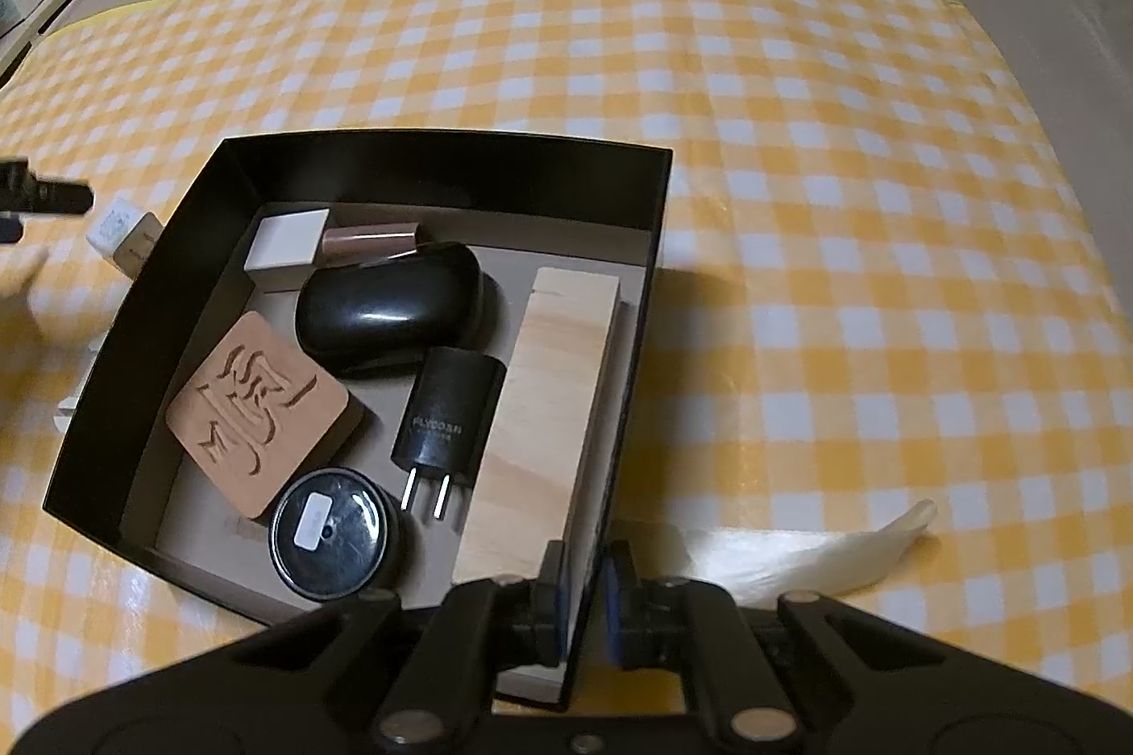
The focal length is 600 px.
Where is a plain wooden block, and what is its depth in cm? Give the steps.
Pixel: (523, 499)
Endpoints: (494, 419), (586, 442)
Span in pixels = √((586 - 494)² + (442 - 419)²) = 95 px
Actual span ≈ 3.2 cm
Distance = focal length × actual span / span in pixels = 600 × 3.2 / 95 = 20.2 cm
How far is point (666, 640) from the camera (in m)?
0.094
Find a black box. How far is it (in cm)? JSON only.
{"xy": [532, 201], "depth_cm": 22.3}
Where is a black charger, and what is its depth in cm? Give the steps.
Pixel: (442, 433)
Endpoints: (403, 420), (484, 444)
Span in pixels = √((484 - 403)² + (444 - 420)²) = 84 px
Actual span ≈ 3.0 cm
Distance = focal length × actual span / span in pixels = 600 × 3.0 / 84 = 21.4 cm
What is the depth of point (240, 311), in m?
0.241
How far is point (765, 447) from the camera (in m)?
0.213
